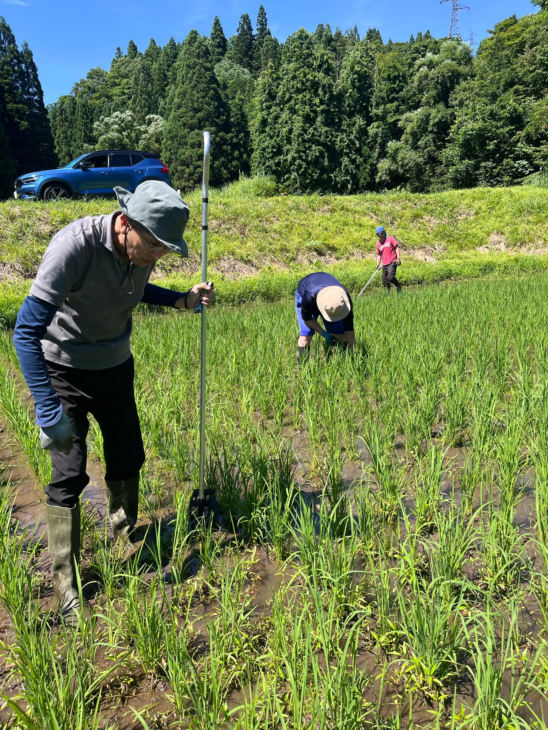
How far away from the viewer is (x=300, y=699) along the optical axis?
119cm

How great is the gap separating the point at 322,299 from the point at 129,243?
76.1 inches

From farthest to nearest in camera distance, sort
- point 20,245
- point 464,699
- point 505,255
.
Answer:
1. point 505,255
2. point 20,245
3. point 464,699

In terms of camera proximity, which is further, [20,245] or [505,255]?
[505,255]

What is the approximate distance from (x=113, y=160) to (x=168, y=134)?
706 inches

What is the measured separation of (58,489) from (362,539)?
1.17 m

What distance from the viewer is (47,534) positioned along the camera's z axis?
1.87m

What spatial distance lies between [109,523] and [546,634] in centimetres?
181

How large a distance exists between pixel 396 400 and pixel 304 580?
1.67 m

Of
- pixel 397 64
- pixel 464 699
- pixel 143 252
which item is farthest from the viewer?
pixel 397 64

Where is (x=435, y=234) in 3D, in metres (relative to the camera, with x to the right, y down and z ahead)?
(5.18, -4.19, 15.48)

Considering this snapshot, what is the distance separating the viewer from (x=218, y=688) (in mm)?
1219

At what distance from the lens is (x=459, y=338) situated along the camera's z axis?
4.59m

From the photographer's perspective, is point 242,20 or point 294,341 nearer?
point 294,341

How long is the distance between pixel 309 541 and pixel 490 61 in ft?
107

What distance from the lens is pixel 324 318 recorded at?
363 centimetres

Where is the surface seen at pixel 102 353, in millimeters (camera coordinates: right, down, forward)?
(-655, -45, 1843)

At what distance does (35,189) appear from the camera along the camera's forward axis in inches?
415

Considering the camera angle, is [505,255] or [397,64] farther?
[397,64]

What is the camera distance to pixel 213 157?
25.8 meters

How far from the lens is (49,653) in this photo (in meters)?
1.27

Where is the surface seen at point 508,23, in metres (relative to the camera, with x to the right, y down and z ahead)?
(14.79, -21.56, 30.47)

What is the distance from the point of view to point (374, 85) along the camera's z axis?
31.2 m
